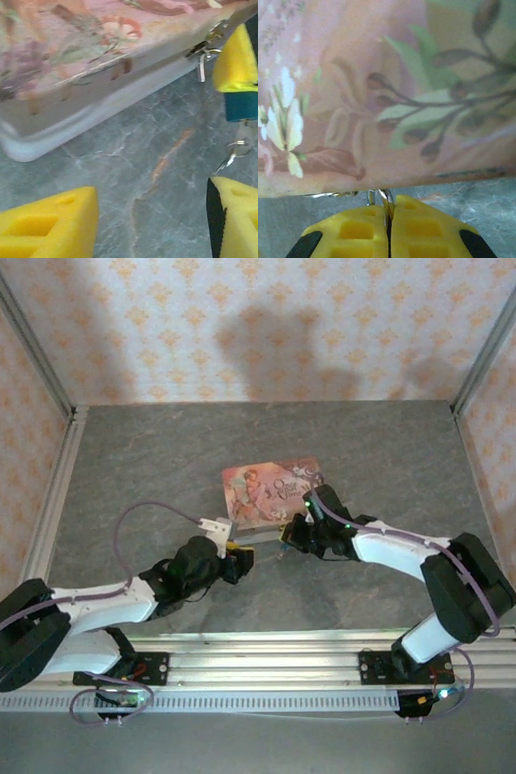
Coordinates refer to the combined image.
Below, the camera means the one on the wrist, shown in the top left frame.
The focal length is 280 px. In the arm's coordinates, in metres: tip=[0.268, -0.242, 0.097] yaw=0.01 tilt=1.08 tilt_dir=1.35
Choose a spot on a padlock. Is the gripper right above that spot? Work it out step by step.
Padlock: pixel (245, 106)
Going straight down, the gripper lands at: (96, 226)
Error right in the picture ~ 0.067 m
Error up in the picture ~ 0.057 m
Picture right, in the arm's axes = (cos(yaw), sin(yaw)) = (cos(0.01), sin(0.01)) = (1.000, 0.010)
Picture up, in the arm's axes = (-sin(yaw), cos(yaw)) = (-0.010, 1.000)
Move = error right * picture right + error up * picture up = 0.067 * (1.000, 0.010) + 0.057 * (-0.010, 1.000) = (0.066, 0.058) m
Goal = tip + move = (0.268, -0.242) + (0.066, 0.058) = (0.334, -0.184) m
Distance to move = sqrt(0.066**2 + 0.058**2) = 0.088 m
Lined up (within 0.02 m)? 0.088 >= 0.02, so no
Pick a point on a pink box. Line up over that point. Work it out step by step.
Pink box: pixel (66, 1)
Going straight down, the gripper lands at: (96, 226)
Error right in the picture ~ -0.040 m
Error up in the picture ~ 0.076 m
Picture right, in the arm's axes = (cos(yaw), sin(yaw)) = (cos(0.01), sin(0.01)) = (1.000, 0.010)
Picture up, in the arm's axes = (-sin(yaw), cos(yaw)) = (-0.010, 1.000)
Move = error right * picture right + error up * picture up = -0.040 * (1.000, 0.010) + 0.076 * (-0.010, 1.000) = (-0.041, 0.076) m
Goal = tip + move = (0.268, -0.242) + (-0.041, 0.076) = (0.227, -0.166) m
Distance to move = sqrt((-0.041)**2 + 0.076**2) = 0.086 m
Lined up before moving (within 0.02 m)? 0.086 >= 0.02, so no
